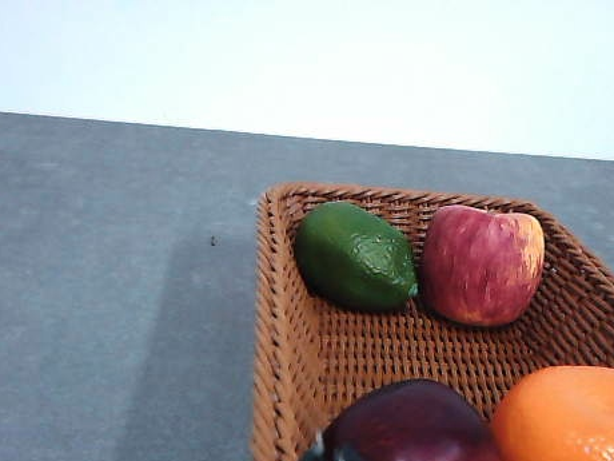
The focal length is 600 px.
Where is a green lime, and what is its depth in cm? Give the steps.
Location: (355, 253)
Edge pixels: (297, 229), (417, 292)
Apparent size = √((417 - 297)² + (292 - 229)²) = 136 px
Actual size ≈ 8.1 cm
Distance = focal length × actual size / apparent size = 600 × 8.1 / 136 = 35.7 cm
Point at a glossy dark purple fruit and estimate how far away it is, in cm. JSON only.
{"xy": [414, 454], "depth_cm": 20.0}
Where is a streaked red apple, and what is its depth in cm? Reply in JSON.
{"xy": [483, 263], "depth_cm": 33.5}
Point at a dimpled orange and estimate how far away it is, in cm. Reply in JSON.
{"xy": [598, 452], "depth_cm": 21.2}
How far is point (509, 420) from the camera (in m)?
0.24
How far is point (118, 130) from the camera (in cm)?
64.9
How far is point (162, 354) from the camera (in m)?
0.34
